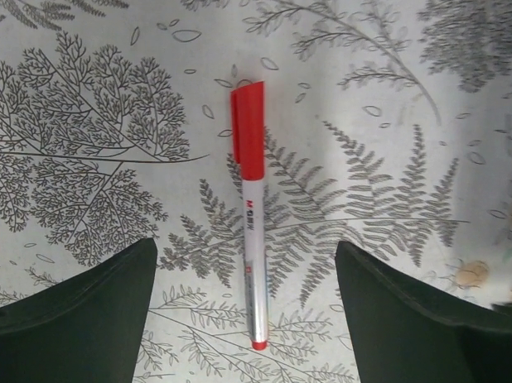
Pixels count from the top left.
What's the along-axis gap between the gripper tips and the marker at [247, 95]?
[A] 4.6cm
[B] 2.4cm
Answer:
[A]
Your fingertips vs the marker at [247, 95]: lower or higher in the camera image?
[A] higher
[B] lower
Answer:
[B]
